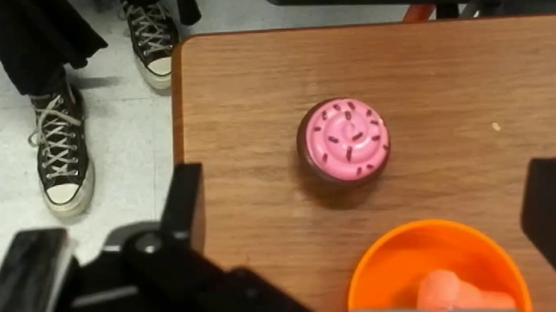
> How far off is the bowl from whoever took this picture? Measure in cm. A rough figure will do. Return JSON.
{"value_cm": 32}
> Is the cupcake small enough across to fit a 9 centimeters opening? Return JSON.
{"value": true}
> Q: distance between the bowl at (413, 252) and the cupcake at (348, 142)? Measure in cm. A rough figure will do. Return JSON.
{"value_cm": 8}
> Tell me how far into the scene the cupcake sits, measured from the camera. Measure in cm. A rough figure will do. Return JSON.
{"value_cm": 30}
